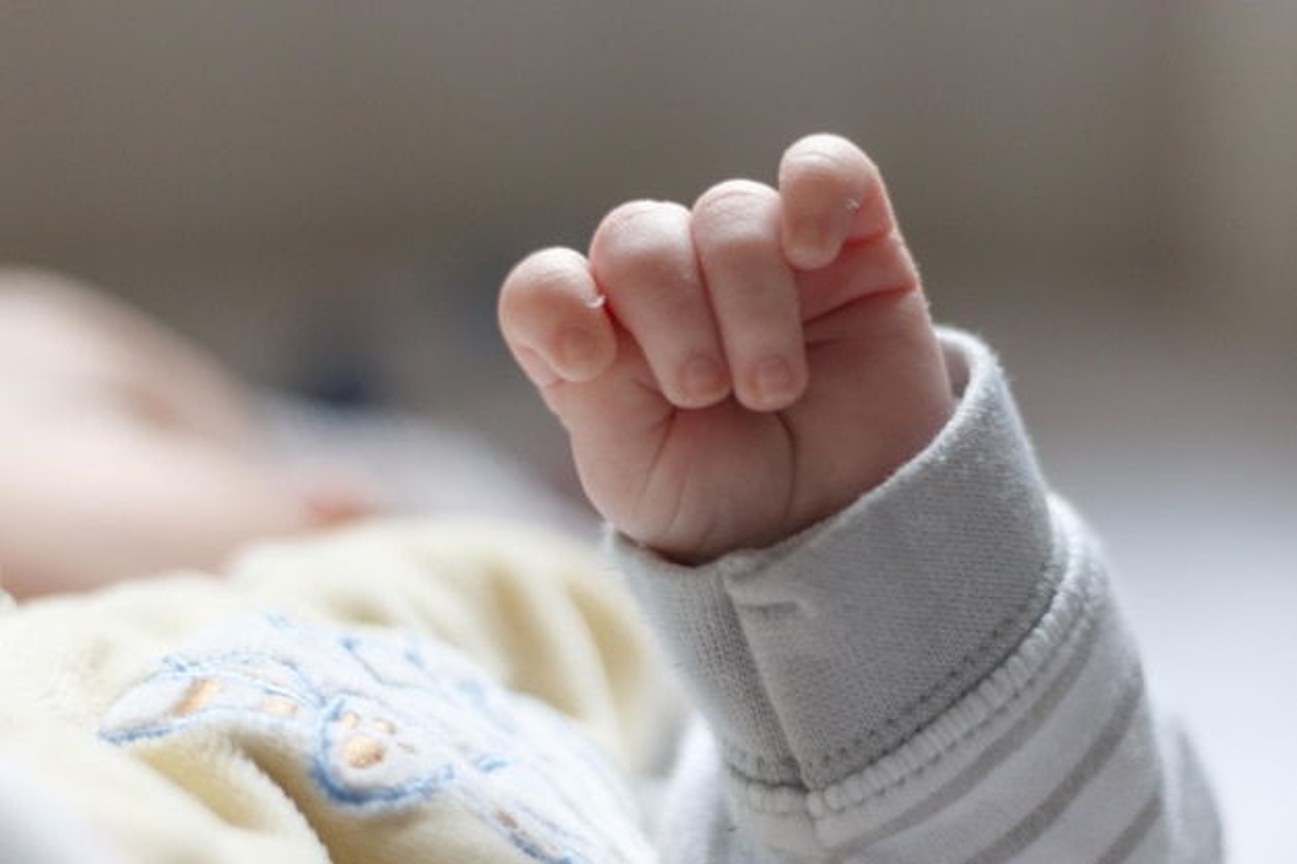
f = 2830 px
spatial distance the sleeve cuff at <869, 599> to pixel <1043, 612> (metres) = 0.024
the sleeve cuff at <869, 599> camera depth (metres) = 0.339
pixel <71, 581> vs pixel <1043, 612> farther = pixel <71, 581>
